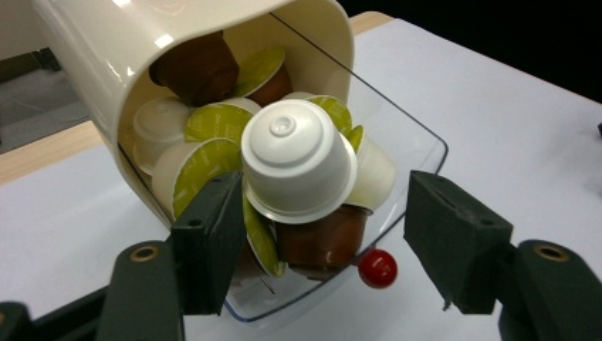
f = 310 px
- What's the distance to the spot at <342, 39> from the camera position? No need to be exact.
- About 6 in.
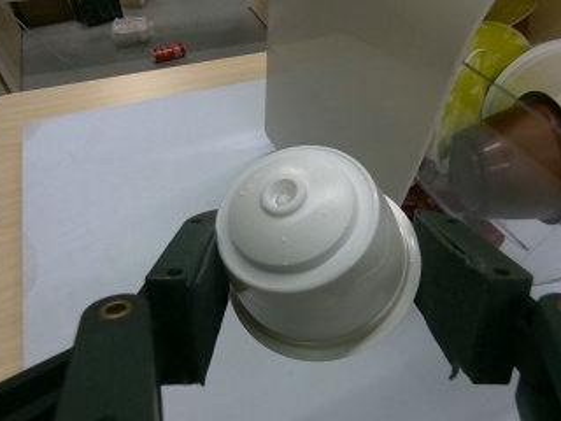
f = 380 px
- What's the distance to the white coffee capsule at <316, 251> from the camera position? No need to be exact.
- About 3 in.
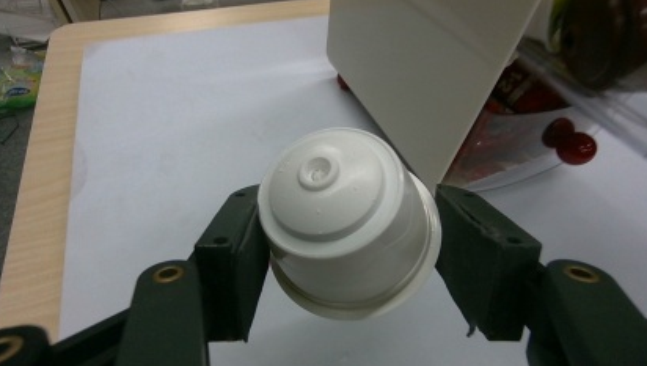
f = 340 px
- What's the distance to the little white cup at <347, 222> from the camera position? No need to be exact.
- About 3 in.
